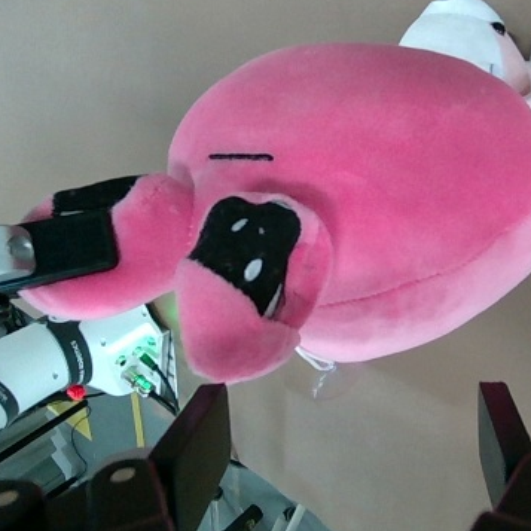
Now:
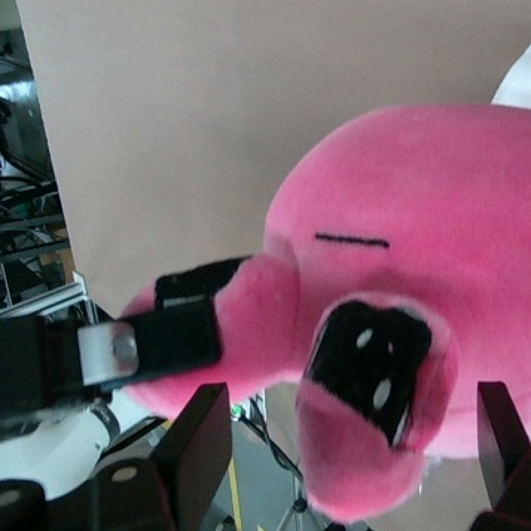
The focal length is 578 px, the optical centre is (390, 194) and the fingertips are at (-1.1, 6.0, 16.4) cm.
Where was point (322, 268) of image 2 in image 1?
[213, 184]
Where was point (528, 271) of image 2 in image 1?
[395, 177]
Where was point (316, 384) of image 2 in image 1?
[192, 261]
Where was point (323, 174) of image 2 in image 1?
[218, 102]
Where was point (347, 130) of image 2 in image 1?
[244, 67]
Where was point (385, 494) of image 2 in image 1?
[256, 356]
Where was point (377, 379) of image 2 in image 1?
[249, 257]
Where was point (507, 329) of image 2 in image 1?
[376, 227]
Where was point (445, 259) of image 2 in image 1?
[321, 168]
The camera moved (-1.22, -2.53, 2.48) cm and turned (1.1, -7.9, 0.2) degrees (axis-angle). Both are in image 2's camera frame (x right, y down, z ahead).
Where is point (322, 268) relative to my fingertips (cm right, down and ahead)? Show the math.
Match in image 1: (213, 184)
Lens distortion: small
Without the rotation = (213, 184) rotated by (-1.1, 7.9, -0.2) degrees = (297, 196)
Shift in y = 196 - 268 = -72 px
Pixels from centre = 196 - 194 = 2 px
Depth = (focal length · move down - pixels from centre · move ahead) / shift = (578 · (-2.53) - 2 · 2.48) / (-72) = (-1462.34 - 4.96) / (-72) = -1467.3 / (-72) = 20.4 cm
Right of the camera = (x - centre x) · depth / focal length = (322 - 390) · 20.4 / 578 = -2.4 cm
Down from the camera = (y - centre y) · depth / focal length = (268 - 194) · 20.4 / 578 = 2.6 cm
From the fingertips = (right, down, depth) - fingertips = (-2.4, 2.6, 20.4) - (-1.1, 6.0, 16.4) = (-1.3, -3.4, 4.0) cm
Would the fingertips close on that exact spot? no
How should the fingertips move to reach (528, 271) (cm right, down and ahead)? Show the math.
Match in image 1: (395, 177)
Lens distortion: small
Without the rotation = (395, 177) rotated by (-1.1, 7.9, -0.2) degrees = (475, 188)
Shift in y = 188 - 271 = -83 px
Pixels from centre = 188 - 194 = -6 px
Depth = (focal length · move down - pixels from centre · move ahead) / shift = (578 · (-2.53) - (-6) · 2.48) / (-83) = (-1462.34 - (-14.88)) / (-83) = -1447.46 / (-83) = 17.4 cm
Right of the camera = (x - centre x) · depth / focal length = (528 - 390) · 17.4 / 578 = 4.2 cm
Down from the camera = (y - centre y) · depth / focal length = (271 - 194) · 17.4 / 578 = 2.3 cm
From the fingertips = (right, down, depth) - fingertips = (4.2, 2.3, 17.4) - (-1.1, 6.0, 16.4) = (5.3, -3.7, 1.0) cm
Would the fingertips close on that exact spot? no
